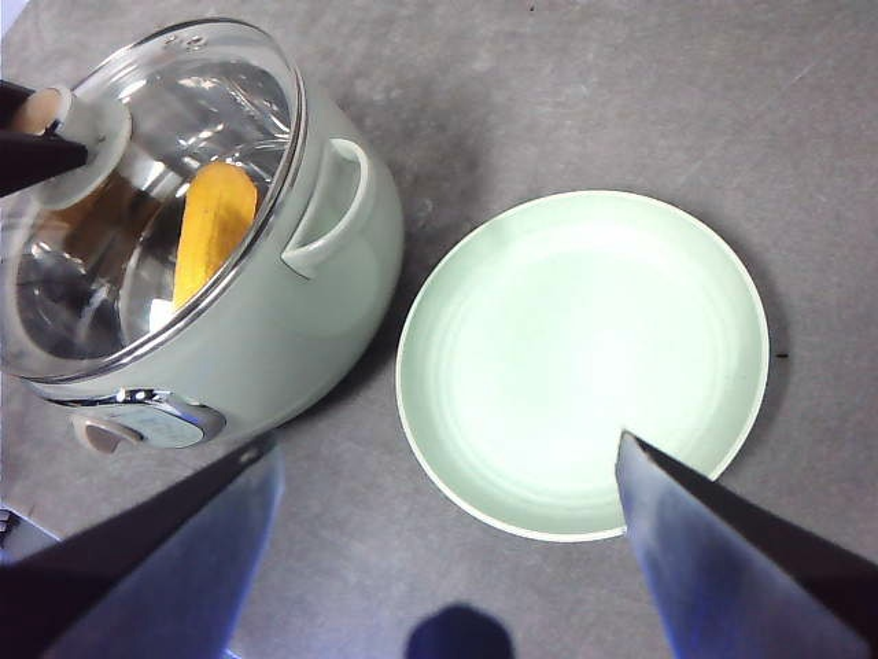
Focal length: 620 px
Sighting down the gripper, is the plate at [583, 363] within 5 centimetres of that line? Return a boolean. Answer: False
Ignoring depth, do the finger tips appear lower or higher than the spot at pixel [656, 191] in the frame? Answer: Lower
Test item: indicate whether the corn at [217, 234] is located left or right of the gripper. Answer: Left
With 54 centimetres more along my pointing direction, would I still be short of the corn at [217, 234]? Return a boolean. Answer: False
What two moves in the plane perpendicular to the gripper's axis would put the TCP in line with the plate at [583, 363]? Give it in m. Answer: Right 0.077 metres, down 0.074 metres
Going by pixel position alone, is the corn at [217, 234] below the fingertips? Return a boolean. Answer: False
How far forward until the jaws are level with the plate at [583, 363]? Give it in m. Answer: 0.206 metres
